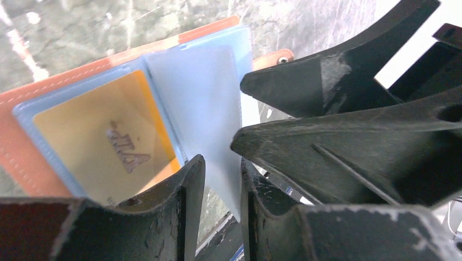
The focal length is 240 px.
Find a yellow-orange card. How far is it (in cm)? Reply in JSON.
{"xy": [103, 130], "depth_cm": 12.4}
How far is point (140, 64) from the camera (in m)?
0.130
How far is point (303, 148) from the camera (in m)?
0.101
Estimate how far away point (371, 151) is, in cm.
9.8
